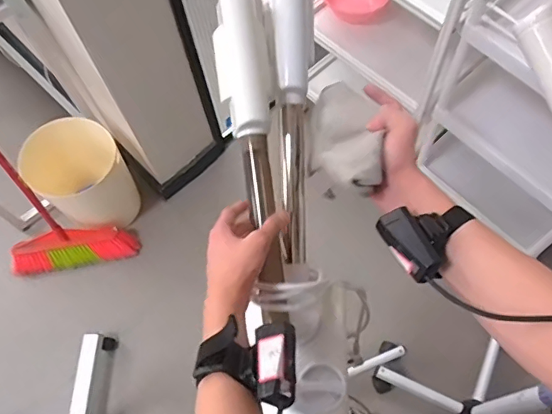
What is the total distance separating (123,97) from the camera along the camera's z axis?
1262 millimetres

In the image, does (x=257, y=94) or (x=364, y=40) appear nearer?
(x=257, y=94)

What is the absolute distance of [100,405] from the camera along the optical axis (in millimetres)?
1428

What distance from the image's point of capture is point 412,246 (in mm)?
442

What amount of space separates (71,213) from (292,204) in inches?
42.10

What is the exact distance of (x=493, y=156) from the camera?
1.269 m

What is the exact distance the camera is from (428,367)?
1389mm

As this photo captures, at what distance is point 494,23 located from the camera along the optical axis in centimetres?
101.4

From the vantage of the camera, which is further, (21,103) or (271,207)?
(21,103)

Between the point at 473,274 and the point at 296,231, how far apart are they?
24.8 cm

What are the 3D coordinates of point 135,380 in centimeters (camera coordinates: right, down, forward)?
(-41.0, 51.6, 151.2)

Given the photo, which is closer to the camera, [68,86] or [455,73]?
[455,73]

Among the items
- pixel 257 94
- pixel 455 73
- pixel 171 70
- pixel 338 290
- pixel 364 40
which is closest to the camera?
pixel 257 94

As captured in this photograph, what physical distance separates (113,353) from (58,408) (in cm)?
19.4

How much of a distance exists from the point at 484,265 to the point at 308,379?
0.271 meters

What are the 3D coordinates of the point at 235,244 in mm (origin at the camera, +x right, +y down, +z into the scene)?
(-41, 39, 530)

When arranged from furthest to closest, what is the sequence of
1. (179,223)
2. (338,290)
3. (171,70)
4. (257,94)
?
(179,223)
(171,70)
(338,290)
(257,94)

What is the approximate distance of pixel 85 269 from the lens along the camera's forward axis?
158.5 centimetres

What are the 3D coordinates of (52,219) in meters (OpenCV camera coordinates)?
(-0.627, 0.037, 1.482)

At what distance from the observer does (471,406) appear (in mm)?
1270

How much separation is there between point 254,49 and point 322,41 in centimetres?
93.5

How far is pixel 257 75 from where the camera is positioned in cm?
56.5

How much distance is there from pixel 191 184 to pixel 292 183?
111.6 centimetres
